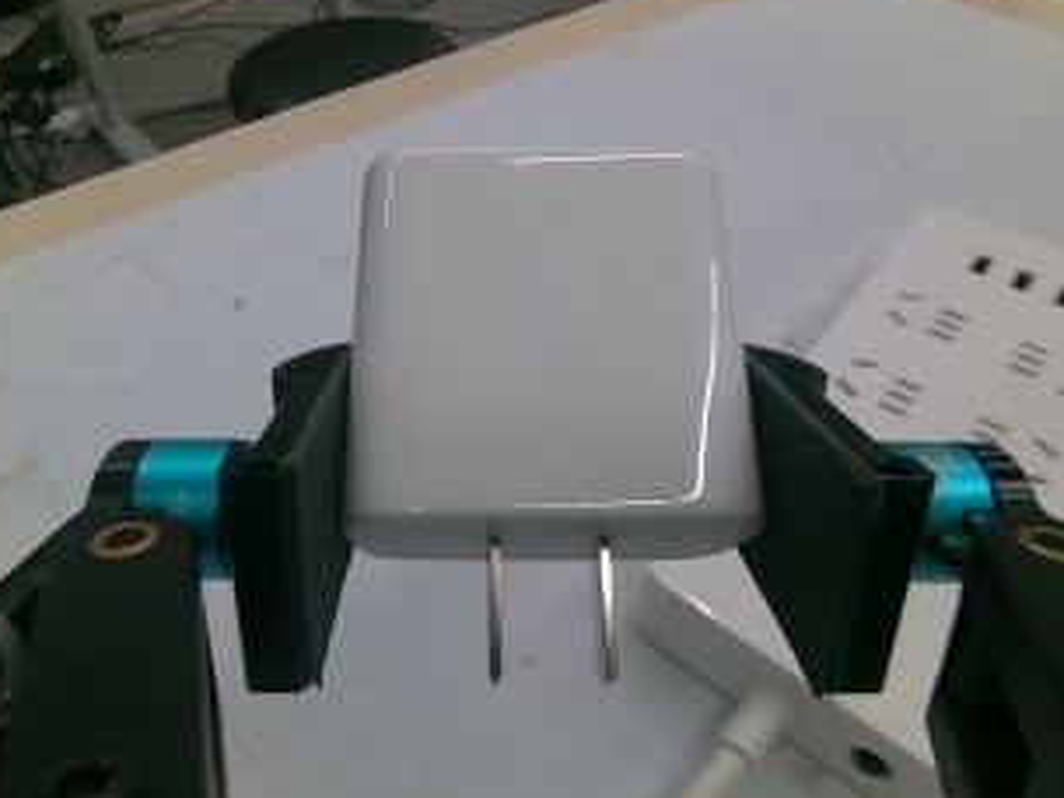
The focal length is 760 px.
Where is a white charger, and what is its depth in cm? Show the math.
Location: (551, 442)
Opposite edges: (351, 416), (750, 416)
Size in pixels = 750 - 351 = 399 px
Actual size: about 4.9 cm
Distance from the camera = focal length * actual size / size in pixels = 760 * 4.9 / 399 = 9.3 cm
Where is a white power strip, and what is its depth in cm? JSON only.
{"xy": [988, 344], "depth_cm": 24.8}
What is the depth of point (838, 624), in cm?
7.7
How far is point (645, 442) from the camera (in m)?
0.089
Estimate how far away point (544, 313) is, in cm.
9.7
